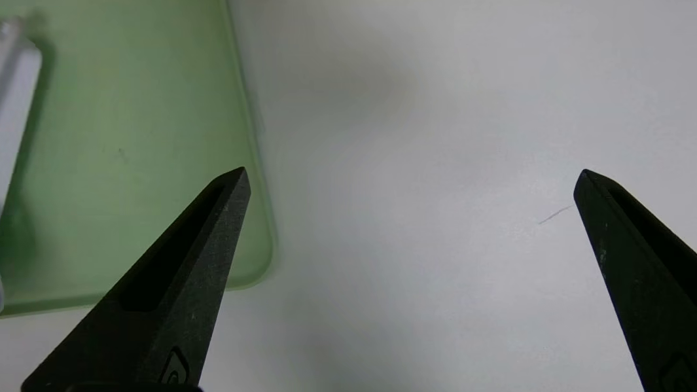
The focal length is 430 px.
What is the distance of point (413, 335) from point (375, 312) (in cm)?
3.4

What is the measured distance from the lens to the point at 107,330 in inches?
2.68

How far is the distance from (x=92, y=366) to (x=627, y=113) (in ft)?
1.041

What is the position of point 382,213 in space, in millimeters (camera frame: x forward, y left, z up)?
(310, -25, -13)

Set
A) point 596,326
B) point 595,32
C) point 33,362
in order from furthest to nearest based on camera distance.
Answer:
1. point 33,362
2. point 596,326
3. point 595,32

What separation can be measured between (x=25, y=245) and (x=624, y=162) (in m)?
0.461

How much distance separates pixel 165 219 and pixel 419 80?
21.7cm

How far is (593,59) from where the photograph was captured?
0.270 metres

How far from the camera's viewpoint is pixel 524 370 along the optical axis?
314 millimetres

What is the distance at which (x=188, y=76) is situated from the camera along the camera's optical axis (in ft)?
1.023

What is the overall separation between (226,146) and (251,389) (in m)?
0.199

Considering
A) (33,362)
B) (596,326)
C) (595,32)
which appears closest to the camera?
(595,32)

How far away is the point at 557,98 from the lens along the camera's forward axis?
0.278 m

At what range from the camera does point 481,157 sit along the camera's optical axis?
29.2 centimetres

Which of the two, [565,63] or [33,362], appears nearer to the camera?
[565,63]

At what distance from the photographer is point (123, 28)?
313 mm

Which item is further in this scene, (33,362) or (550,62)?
(33,362)

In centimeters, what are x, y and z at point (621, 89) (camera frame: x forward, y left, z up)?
(27.1, -18.1, 7.0)

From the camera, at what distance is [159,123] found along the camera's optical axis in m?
0.321

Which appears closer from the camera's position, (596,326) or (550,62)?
(550,62)

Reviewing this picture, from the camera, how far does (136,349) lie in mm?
65

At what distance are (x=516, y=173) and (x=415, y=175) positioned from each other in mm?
70

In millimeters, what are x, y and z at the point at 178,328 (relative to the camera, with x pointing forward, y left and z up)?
(75, 29, -23)
